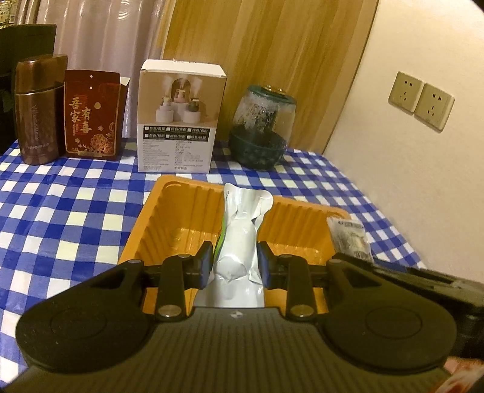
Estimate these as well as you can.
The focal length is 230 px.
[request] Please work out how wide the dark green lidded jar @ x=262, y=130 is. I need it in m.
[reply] ~0.122 m.
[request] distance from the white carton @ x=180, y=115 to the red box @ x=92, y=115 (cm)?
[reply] ~15.9 cm.
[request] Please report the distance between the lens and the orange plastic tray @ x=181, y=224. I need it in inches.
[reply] ~11.6 in.
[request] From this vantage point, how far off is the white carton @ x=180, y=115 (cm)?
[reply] ~33.7 cm.
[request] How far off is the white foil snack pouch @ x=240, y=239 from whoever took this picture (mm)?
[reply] ~145 mm.
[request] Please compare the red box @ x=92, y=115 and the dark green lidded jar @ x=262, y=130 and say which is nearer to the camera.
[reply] The red box.
